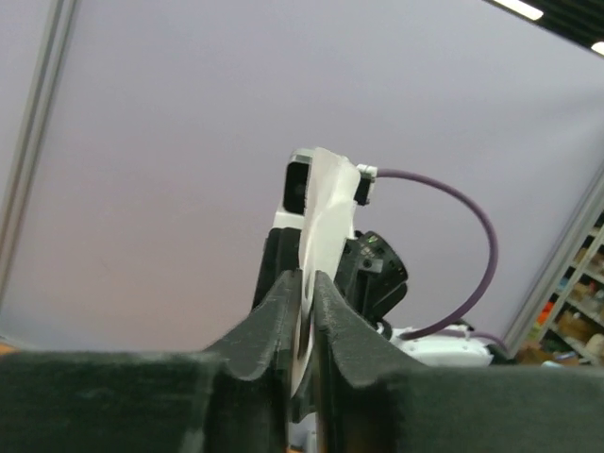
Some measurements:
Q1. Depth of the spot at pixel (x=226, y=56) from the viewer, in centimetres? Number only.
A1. 74.1

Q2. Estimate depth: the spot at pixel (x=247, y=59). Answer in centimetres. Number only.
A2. 74.1

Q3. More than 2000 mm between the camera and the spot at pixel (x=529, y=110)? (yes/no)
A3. No

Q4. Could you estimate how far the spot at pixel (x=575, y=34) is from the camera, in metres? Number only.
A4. 3.085

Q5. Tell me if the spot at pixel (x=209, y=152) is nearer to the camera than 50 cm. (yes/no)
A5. No

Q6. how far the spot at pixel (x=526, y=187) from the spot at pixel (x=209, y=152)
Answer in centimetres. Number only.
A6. 61.2

